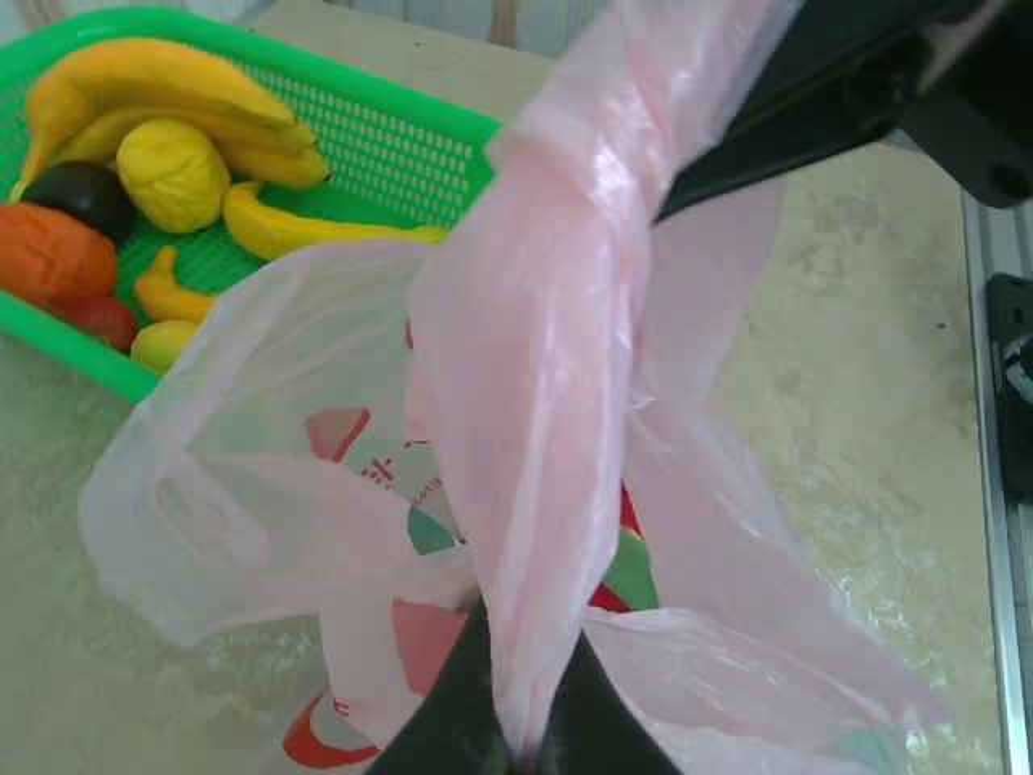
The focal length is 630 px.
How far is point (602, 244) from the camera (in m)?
0.08
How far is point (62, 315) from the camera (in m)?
0.37
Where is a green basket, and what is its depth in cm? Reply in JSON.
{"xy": [404, 152], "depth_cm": 43.3}
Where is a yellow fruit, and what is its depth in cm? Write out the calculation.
Position in the image: (173, 173)
Opposite edges: (135, 204), (212, 147)
Size in the image = √((212 - 135)² + (204 - 147)²) = 96 px
True size ≈ 6.4 cm
Depth = focal length × true size / size in the image = 630 × 6.4 / 96 = 42.0 cm
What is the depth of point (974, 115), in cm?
10.3
